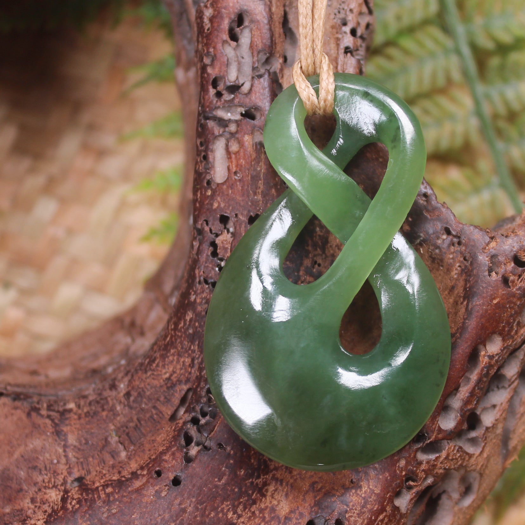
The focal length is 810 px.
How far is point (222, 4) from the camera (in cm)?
12.7
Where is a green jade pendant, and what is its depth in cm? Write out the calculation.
Location: (303, 323)
Edge pixels: (313, 467), (352, 77)
Apparent size = √((352 - 313)² + (467 - 77)²) = 392 px
Physical size ≈ 5.4 cm
Distance from the camera = focal length · physical size / apparent size = 810 · 5.4 / 392 = 11.2 cm
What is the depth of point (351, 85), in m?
0.12
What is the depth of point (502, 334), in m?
0.12
